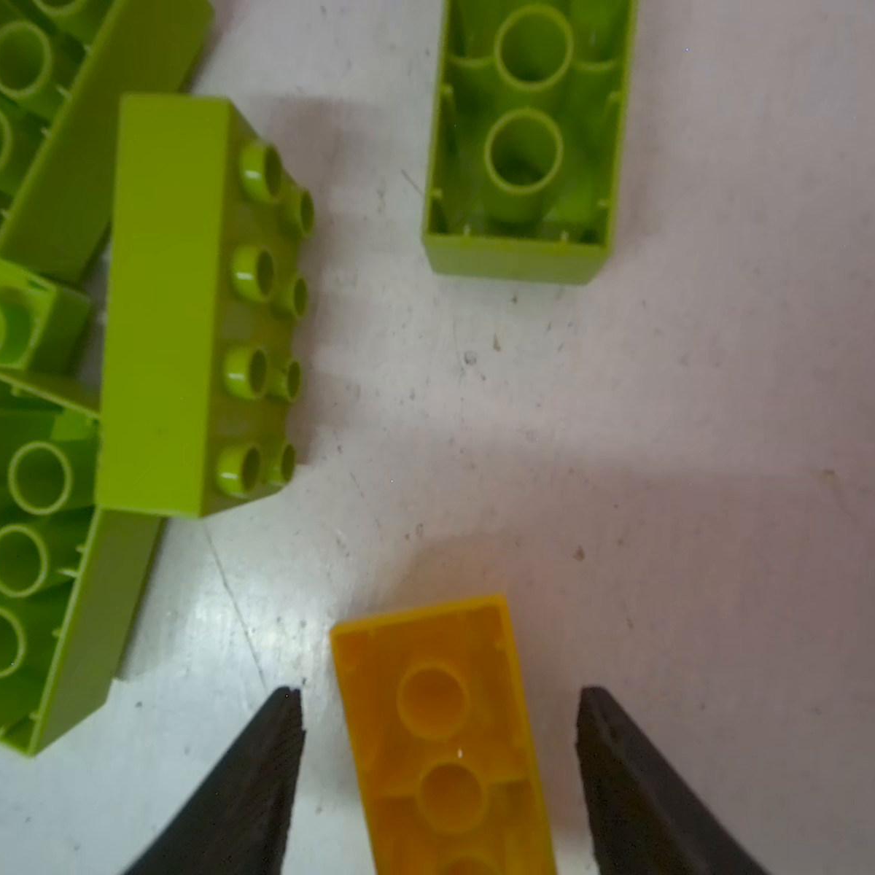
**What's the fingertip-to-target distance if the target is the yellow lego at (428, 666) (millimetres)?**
14 mm

